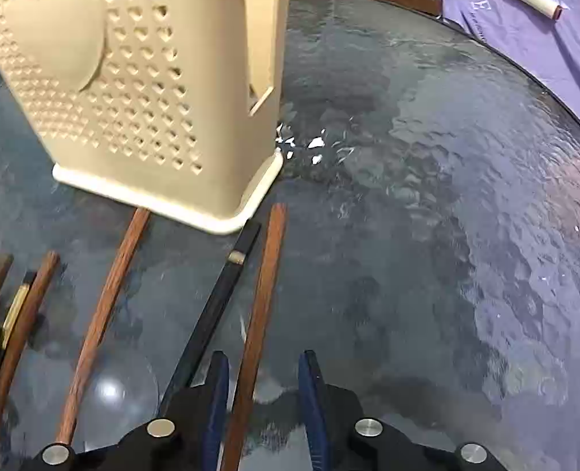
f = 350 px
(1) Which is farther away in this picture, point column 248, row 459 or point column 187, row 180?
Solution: point column 187, row 180
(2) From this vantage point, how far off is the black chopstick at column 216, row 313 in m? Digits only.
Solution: 0.136
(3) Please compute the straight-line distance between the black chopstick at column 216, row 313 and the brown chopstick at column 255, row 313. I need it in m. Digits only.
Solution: 0.016
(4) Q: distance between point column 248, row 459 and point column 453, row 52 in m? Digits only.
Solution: 0.410
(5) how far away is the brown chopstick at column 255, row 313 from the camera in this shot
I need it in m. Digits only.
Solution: 0.138
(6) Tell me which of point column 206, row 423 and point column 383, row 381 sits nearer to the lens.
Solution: point column 206, row 423
